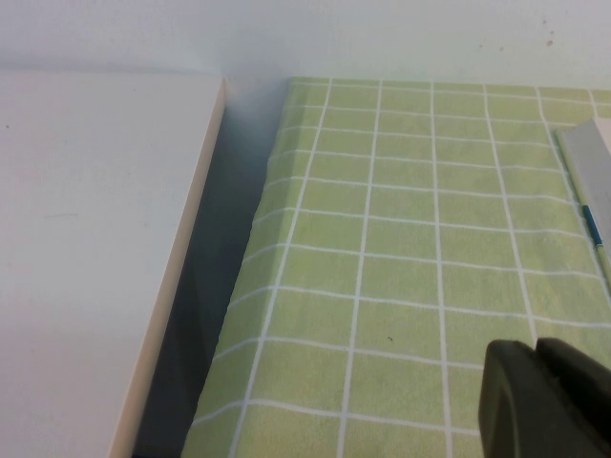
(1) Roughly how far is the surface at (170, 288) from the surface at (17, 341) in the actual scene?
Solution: 8.4 cm
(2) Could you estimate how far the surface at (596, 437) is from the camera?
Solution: 7.7 cm
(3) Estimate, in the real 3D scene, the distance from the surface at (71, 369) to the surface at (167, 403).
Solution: 54.9 cm
